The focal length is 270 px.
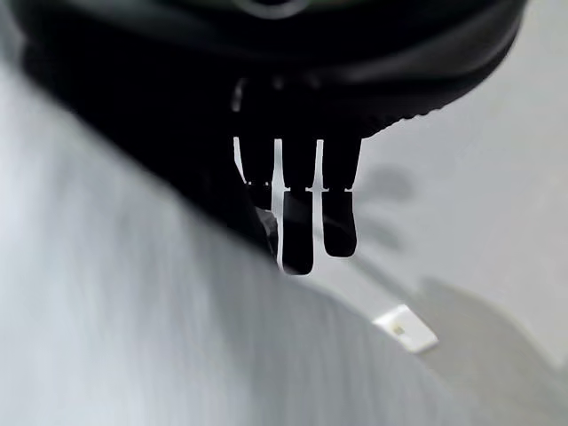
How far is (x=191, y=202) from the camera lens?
7.7 cm

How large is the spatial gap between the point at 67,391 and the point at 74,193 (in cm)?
5.7

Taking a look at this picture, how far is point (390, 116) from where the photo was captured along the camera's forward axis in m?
0.113

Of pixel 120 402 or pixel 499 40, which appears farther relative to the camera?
pixel 499 40

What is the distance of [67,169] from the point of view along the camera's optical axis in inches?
3.44

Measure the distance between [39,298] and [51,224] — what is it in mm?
22

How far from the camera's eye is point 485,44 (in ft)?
0.475

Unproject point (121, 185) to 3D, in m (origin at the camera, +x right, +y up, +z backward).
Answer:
(-0.056, 0.012, -0.092)

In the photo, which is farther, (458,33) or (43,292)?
(458,33)

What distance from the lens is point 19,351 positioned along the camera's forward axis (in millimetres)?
68

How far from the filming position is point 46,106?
0.308 feet

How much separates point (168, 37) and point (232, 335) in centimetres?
11.8

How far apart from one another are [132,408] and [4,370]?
33 millimetres

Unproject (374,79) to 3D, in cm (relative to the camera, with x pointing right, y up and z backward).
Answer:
(3.2, 5.0, -9.4)

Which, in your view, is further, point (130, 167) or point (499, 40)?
point (499, 40)

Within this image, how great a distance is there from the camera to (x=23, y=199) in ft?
0.261

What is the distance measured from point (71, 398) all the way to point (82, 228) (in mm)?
47

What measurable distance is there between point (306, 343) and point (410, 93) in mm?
111

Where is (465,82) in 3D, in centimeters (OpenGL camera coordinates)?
(11.2, 8.6, -16.5)

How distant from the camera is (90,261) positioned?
81 millimetres

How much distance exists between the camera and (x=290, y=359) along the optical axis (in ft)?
0.324
